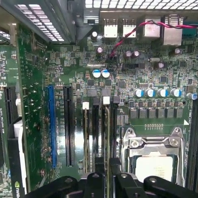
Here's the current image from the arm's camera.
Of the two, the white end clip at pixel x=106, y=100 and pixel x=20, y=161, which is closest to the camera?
pixel x=20, y=161
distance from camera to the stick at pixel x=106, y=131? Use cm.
about 18.3 centimetres
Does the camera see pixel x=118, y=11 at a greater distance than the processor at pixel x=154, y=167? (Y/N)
N
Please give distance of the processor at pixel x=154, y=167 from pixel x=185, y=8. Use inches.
about 6.4 inches
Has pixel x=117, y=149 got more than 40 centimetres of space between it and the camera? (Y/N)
N
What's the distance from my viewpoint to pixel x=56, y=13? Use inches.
about 3.4 inches
